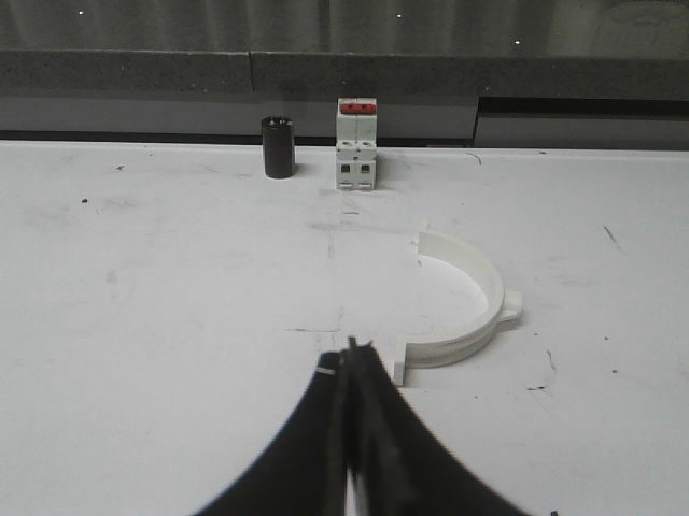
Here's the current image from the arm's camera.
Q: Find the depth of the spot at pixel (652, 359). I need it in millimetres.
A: 319 millimetres.
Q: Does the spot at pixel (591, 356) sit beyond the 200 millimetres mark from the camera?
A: Yep.
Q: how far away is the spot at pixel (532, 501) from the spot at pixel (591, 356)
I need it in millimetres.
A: 110 millimetres.
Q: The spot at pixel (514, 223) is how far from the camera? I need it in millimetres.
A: 444 millimetres.
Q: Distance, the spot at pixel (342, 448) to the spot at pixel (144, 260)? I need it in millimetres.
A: 352 millimetres.
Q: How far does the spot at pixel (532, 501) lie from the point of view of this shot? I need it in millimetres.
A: 247 millimetres.
